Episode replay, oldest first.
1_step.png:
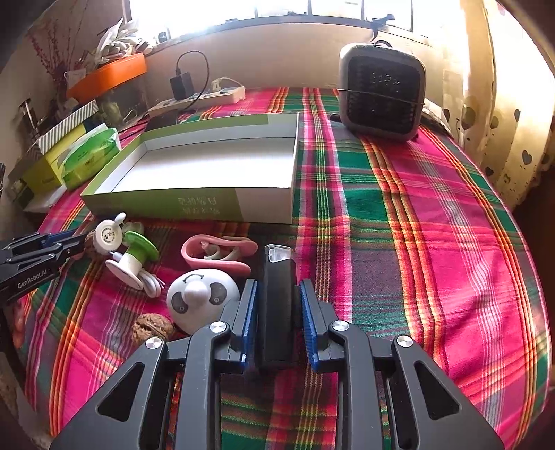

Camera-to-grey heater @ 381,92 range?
around 0.200 m
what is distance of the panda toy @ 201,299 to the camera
around 0.107 m
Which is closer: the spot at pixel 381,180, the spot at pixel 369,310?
the spot at pixel 369,310
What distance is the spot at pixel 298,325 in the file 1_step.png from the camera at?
around 0.100 m
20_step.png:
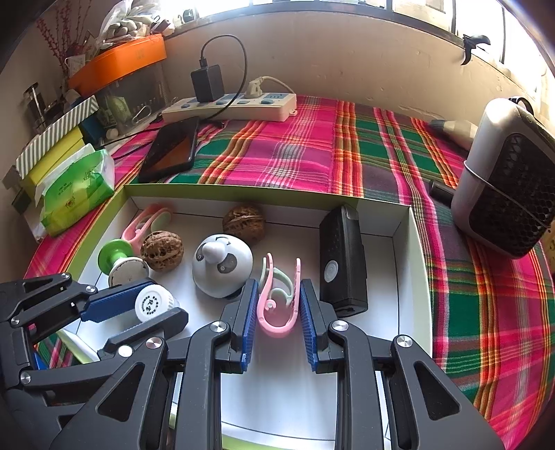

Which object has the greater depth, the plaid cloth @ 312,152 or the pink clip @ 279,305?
the plaid cloth
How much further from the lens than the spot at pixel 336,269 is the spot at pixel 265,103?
around 0.158 m
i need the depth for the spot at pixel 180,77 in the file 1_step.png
around 0.365 m
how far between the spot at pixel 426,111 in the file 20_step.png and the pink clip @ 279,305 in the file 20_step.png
around 0.467 m
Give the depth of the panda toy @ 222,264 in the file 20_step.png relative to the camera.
around 0.120 m
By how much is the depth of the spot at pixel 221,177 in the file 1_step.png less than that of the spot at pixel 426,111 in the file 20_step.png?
0.098 m
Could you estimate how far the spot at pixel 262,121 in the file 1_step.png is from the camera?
around 0.236 m
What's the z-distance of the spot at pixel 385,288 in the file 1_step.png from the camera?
around 0.123 m
